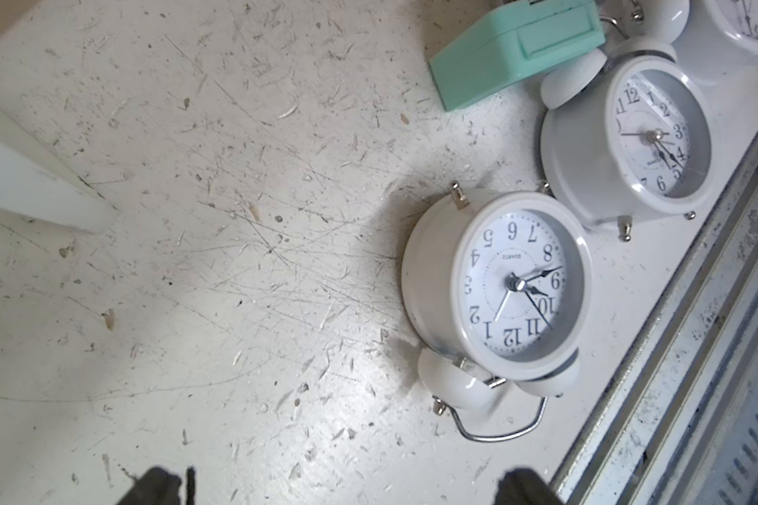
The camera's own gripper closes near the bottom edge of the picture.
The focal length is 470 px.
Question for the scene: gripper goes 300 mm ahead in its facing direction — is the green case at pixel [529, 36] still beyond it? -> Nope
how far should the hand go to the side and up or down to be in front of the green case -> Translate 82 mm to the right and 65 mm up.
